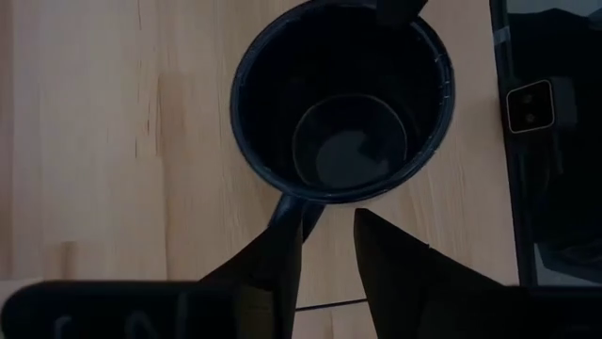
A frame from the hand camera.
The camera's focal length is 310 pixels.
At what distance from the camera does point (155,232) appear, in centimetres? 25.4
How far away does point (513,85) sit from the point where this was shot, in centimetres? 31.9
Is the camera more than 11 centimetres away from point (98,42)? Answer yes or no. yes
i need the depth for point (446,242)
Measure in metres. 0.296
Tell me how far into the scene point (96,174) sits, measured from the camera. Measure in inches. 9.8
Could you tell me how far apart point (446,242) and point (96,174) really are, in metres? 0.321
